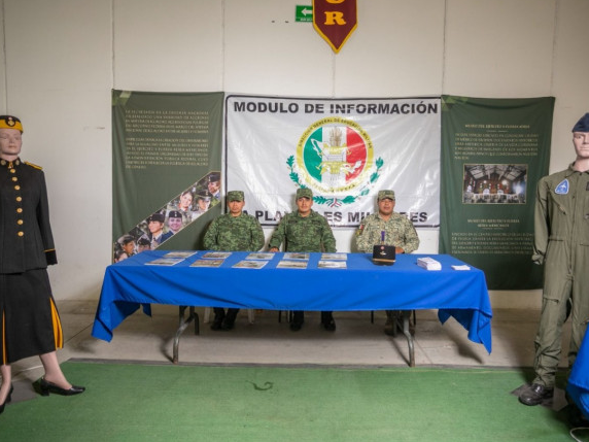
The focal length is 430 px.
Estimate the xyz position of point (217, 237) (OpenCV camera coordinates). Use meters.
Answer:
(-0.65, 0.14, 3.68)

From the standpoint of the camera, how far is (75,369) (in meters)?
2.62

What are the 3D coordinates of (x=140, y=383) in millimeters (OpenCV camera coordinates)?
(-867, 916, 2426)

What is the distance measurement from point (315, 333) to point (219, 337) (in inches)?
28.5

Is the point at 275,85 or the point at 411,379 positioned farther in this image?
the point at 275,85

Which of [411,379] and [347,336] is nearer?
[411,379]

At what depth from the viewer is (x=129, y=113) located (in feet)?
12.7

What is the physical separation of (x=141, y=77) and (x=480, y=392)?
3612 millimetres

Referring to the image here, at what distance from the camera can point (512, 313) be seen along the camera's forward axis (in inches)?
152

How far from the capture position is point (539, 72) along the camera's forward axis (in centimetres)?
390

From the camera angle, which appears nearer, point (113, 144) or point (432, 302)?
point (432, 302)

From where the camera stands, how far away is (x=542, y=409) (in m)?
2.20

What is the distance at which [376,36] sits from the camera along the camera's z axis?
12.7 ft

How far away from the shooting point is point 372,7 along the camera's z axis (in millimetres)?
3833

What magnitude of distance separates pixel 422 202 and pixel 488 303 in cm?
155

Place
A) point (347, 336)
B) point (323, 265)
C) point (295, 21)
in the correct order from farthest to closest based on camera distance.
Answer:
point (295, 21)
point (347, 336)
point (323, 265)

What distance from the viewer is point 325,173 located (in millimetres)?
3928

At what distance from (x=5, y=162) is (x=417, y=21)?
339cm

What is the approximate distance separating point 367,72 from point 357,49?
0.21m

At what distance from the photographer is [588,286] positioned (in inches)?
83.5

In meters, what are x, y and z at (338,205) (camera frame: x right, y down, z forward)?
(0.40, -0.14, 3.94)

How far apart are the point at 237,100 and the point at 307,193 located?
3.50 ft

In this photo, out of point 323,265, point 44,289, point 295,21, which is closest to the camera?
point 44,289
